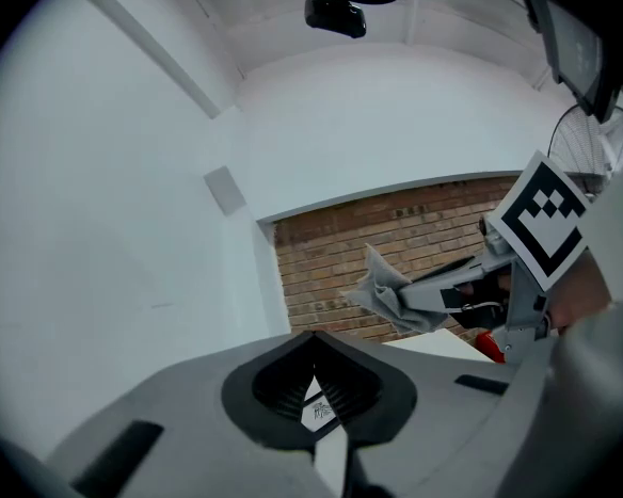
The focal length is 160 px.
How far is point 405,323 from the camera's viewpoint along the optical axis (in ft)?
0.51

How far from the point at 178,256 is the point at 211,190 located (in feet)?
1.32

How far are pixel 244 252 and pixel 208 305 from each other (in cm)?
30.0

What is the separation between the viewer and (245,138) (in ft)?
2.85

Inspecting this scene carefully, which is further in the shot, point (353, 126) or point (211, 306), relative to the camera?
point (353, 126)

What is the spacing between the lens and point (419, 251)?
0.76 m

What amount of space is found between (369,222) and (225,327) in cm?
88.0

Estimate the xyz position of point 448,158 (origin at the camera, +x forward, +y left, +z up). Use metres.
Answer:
(0.645, -0.740, 0.499)

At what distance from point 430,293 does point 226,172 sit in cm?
84.6

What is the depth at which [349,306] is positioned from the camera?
0.81m

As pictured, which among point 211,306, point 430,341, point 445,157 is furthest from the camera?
point 445,157

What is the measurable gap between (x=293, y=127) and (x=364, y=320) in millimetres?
1192

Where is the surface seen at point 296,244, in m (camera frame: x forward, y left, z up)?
(0.919, 0.089, 0.025)

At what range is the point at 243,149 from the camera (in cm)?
82.1

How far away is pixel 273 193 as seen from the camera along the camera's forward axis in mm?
815

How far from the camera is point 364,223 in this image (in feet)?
2.79

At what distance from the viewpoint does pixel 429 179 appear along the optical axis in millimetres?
672

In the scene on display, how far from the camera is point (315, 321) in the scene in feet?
2.74

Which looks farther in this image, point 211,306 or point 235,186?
point 235,186

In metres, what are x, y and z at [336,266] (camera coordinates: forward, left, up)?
(0.851, -0.135, -0.092)

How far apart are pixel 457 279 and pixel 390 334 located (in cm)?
81.8

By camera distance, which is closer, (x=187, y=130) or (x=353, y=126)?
(x=187, y=130)

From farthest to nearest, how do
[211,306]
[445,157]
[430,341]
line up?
[445,157] → [211,306] → [430,341]
